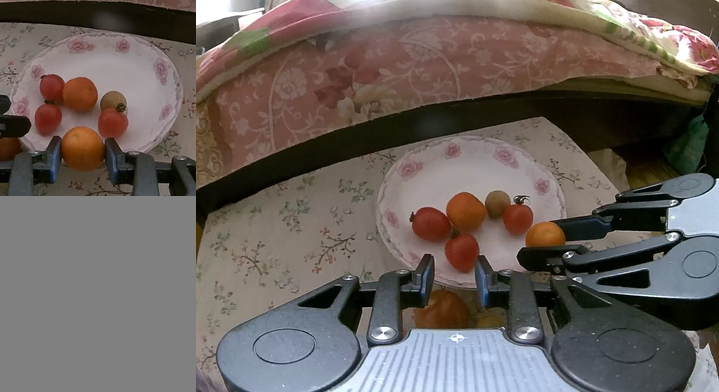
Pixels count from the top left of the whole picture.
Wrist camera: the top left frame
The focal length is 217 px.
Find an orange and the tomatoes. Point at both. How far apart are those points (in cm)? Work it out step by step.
Orange: at (83, 147), depth ~ 13.1 cm
Tomatoes: at (113, 123), depth ~ 19.1 cm
Offset across the image ~ 2.8 cm
Depth offset = 19.1 - 13.1 = 6.0 cm
Distance = sqrt(offset across the image**2 + depth offset**2) = sqrt(2.8**2 + 6.0**2) = 6.6 cm
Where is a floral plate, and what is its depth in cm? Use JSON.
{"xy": [138, 70], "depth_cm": 25.4}
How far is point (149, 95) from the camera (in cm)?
22.9
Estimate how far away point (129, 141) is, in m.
0.194
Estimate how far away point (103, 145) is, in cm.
13.8
